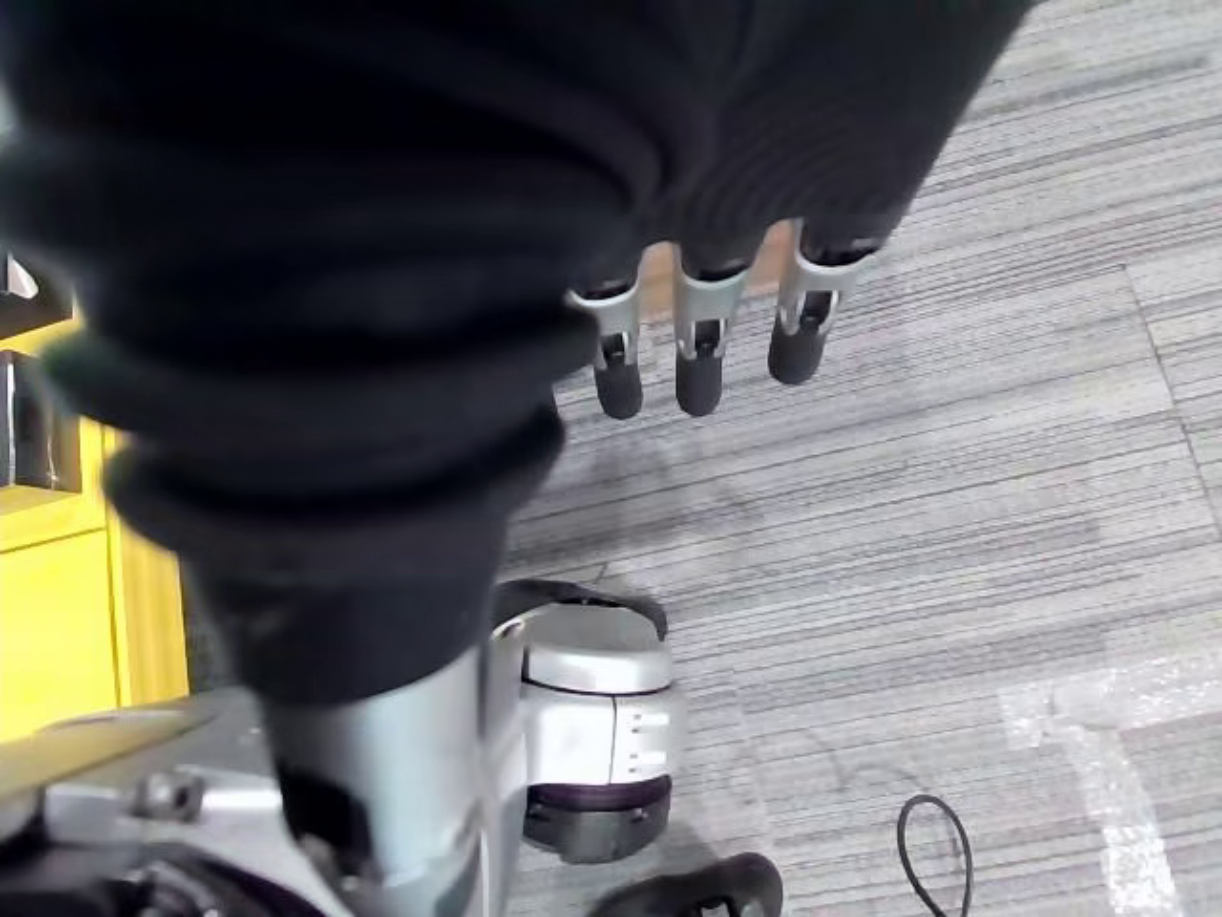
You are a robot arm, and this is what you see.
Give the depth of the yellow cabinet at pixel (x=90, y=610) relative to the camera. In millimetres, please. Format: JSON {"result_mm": 477}
